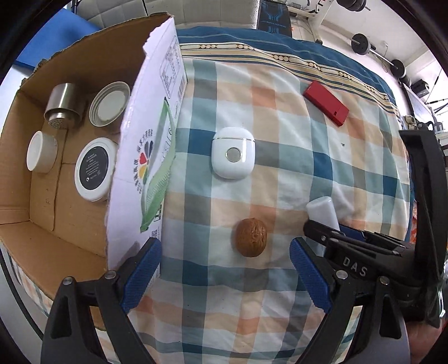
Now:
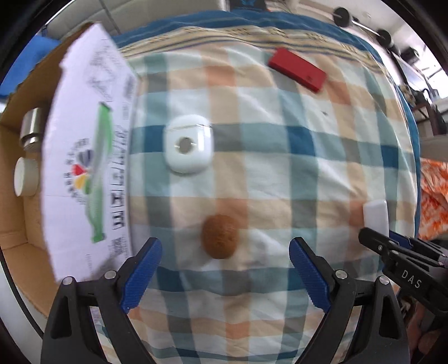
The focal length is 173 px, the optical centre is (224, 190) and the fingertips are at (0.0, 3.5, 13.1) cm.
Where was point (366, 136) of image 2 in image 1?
[373, 167]
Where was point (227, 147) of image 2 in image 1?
[265, 162]
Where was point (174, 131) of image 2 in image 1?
[225, 140]
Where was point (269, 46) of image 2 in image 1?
[306, 77]
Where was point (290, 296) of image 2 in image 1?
[297, 296]
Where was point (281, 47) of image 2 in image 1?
[315, 80]
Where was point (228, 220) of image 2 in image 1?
[262, 224]
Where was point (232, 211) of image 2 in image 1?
[263, 217]
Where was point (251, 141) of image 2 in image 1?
[285, 160]
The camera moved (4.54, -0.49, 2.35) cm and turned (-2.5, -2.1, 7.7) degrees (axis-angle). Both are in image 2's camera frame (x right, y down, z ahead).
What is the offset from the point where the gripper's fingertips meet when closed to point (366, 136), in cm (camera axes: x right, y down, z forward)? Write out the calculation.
In image 1: (373, 167)
Lens distortion: too large to triangulate
Depth by eye ≈ 15.4 cm
Right of the camera ≈ 17.9 cm
Down from the camera ≈ -6.8 cm
From the fingertips = (right, down, depth) - fingertips = (17.9, -6.8, 15.4) - (0.0, 3.5, 13.1) = (17.9, -10.3, 2.3) cm
Would closing now pinch that exact spot? no
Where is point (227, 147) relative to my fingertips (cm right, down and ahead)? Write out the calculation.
In image 1: (265, 162)
Lens distortion: small
Corrected for the turn = (265, 162) rotated by (2.5, 2.1, -7.7) degrees = (267, 148)
Shift in x = 267 - 227 = 40 px
Pixels from centre = 267 - 224 = 43 px
Depth = (focal length · move right - pixels from centre · move ahead) / shift = (173 · 4.54 - 43 · 2.35) / 40 = (785.42 - 101.05) / 40 = 684.37 / 40 = 17.1 cm
Right of the camera = (x - centre x) · depth / focal length = (227 - 224) · 17.1 / 173 = 0.3 cm
Down from the camera = (y - centre y) · depth / focal length = (147 - 190) · 17.1 / 173 = -4.3 cm
From the fingertips = (right, down, depth) - fingertips = (0.3, -4.3, 17.1) - (0.0, 3.5, 13.1) = (0.3, -7.8, 4.0) cm
Would closing now pinch that exact spot? no
